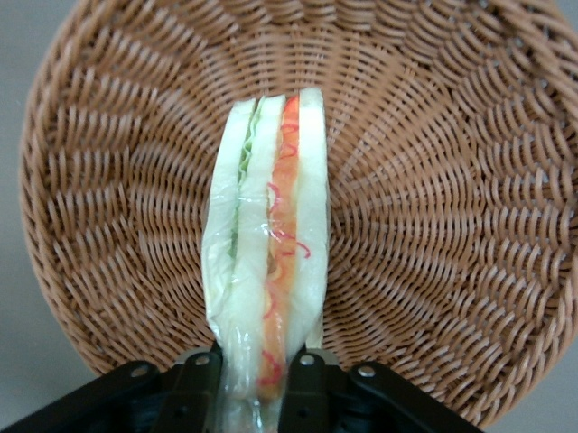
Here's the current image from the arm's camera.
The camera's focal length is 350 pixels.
**Question:** Is the spot at pixel [255, 236] less than 20 cm from the camera?
[A] Yes
[B] No
**Answer:** A

**Question:** The basket located at [433, 180] is how far from the camera?
[A] 80.6 cm
[B] 19.8 cm
[C] 40.0 cm
**Answer:** B

**Question:** Which is closer to the camera if you compare the sandwich located at [272, 244] and the spot at pixel [303, 418]?
[A] the sandwich located at [272, 244]
[B] the spot at pixel [303, 418]
**Answer:** B

**Question:** How far away from the viewer does the spot at pixel [36, 214] sit?
[A] 12.2 cm
[B] 8.1 cm
[C] 18.6 cm
**Answer:** C

**Question:** For this image, determine the depth of the spot at pixel [515, 44].
[A] 31.5 cm
[B] 14.9 cm
[C] 66.6 cm
**Answer:** B

**Question:** How far does the spot at pixel [430, 106] lie from the point of view of this shot?
[A] 11.5 cm
[B] 19.1 cm
**Answer:** B

**Question:** What distance is the spot at pixel [94, 275] from the camera at?
[A] 5.3 cm
[B] 10.6 cm
[C] 21.2 cm
[D] 42.5 cm
**Answer:** C

